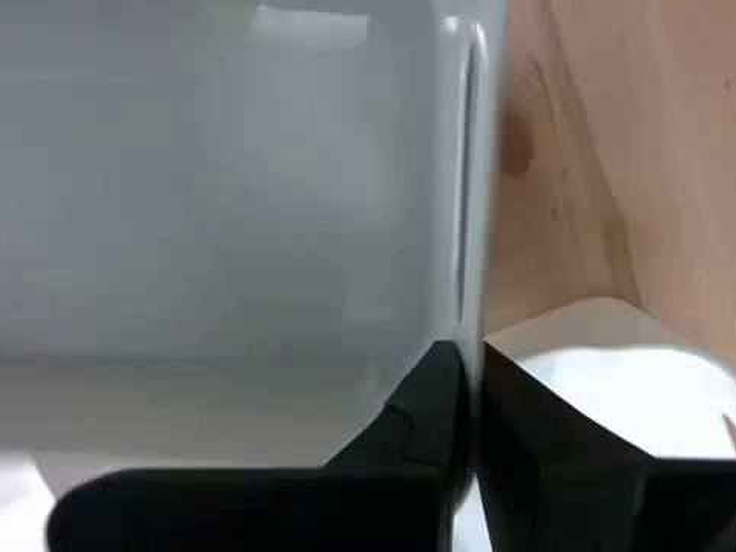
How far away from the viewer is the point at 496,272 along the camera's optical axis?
21.3 centimetres

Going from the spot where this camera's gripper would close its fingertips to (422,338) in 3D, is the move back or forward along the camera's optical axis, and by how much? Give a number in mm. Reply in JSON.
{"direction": "forward", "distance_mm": 84}

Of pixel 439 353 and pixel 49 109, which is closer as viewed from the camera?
pixel 439 353

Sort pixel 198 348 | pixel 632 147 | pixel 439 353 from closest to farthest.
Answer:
pixel 439 353 → pixel 632 147 → pixel 198 348

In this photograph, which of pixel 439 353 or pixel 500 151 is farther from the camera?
pixel 500 151

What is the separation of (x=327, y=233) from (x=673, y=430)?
16.8 centimetres

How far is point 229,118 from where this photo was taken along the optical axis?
188 millimetres

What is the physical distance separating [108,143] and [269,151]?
6.3 cm

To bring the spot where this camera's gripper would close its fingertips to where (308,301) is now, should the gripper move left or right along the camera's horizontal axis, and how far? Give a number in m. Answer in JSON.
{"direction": "left", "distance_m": 0.044}

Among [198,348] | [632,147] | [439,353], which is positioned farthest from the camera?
[198,348]

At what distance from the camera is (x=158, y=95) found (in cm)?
19.1

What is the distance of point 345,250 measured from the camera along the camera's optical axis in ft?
0.624

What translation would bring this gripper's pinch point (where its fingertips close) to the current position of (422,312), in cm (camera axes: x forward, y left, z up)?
(8.2, 0.0, 0.6)

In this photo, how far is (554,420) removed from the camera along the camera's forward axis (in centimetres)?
6.6

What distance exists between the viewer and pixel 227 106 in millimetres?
187

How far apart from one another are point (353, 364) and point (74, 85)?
0.148 meters

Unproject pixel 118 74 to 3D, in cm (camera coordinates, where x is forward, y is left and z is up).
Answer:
(19.2, 9.1, 7.4)

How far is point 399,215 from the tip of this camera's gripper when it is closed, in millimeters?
88

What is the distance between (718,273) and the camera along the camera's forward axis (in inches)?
7.30

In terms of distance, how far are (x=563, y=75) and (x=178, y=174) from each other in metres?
0.153

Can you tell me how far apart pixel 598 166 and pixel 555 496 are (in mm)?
170

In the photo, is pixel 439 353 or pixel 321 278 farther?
pixel 321 278

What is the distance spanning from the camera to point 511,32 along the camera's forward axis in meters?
0.190

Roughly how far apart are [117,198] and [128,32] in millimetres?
60

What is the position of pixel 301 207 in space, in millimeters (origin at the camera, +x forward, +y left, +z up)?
(190, 24, 26)

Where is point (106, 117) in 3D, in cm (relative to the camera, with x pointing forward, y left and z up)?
(19.6, 9.7, 6.0)

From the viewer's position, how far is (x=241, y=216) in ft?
0.639
